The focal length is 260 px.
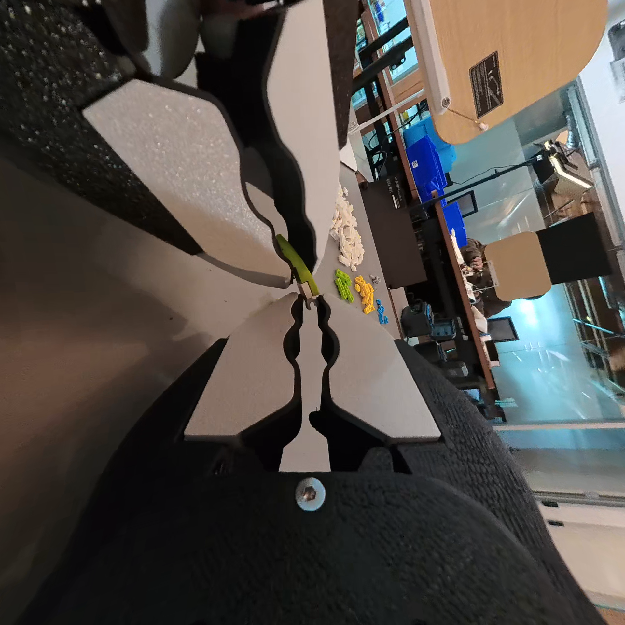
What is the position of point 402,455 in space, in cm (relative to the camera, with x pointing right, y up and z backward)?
(2.1, -3.3, -6.0)

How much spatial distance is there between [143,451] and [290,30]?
0.353 ft

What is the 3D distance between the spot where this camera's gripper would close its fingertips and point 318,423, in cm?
10.6

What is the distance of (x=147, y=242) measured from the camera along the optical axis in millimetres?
121

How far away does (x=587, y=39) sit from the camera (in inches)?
14.55

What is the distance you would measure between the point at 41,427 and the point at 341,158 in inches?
19.24

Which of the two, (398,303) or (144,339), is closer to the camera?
(144,339)

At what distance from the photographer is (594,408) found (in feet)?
10.084

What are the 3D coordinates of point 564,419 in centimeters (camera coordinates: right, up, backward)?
(309.2, -131.7, -322.0)

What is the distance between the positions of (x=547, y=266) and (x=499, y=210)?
2.445 metres

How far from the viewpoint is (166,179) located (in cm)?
6.7

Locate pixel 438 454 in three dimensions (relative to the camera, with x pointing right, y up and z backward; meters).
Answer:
(0.029, -0.033, -0.060)

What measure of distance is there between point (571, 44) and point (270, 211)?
538 mm

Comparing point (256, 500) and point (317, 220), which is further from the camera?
point (317, 220)

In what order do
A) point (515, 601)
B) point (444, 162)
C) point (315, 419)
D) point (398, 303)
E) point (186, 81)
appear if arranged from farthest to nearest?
point (444, 162)
point (398, 303)
point (315, 419)
point (186, 81)
point (515, 601)

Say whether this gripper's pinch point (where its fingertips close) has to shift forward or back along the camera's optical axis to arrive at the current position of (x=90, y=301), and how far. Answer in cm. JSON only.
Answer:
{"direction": "back", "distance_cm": 4.7}

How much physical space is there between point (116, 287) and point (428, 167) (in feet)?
6.349

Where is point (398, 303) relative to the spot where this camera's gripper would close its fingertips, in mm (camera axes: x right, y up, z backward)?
(187, 11, -423)

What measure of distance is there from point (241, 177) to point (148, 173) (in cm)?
2.6

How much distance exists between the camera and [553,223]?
3.221 m

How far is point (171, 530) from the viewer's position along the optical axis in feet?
0.148

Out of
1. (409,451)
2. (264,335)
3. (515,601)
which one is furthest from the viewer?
(264,335)

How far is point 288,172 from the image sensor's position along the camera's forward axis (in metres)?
0.089

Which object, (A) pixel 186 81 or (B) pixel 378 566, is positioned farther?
(A) pixel 186 81

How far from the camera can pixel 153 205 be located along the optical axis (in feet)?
0.223

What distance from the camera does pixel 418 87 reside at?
2.269 meters

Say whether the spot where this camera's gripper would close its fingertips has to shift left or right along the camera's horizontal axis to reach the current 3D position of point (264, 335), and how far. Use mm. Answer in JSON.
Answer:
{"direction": "left", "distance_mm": 17}
